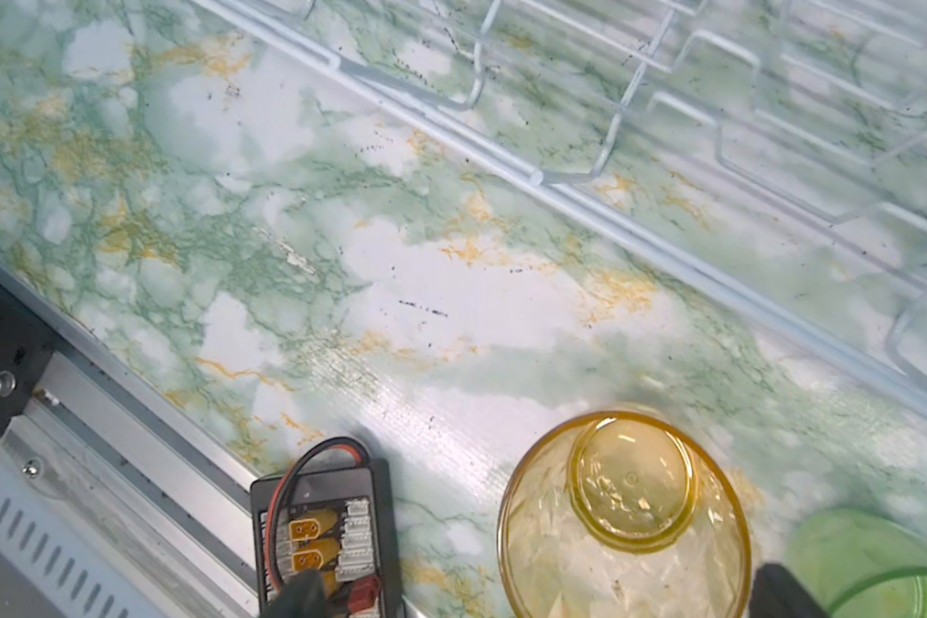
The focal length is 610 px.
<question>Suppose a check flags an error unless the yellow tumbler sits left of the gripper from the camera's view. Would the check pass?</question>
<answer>no</answer>
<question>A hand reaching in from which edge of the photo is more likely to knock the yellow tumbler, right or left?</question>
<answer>right</answer>
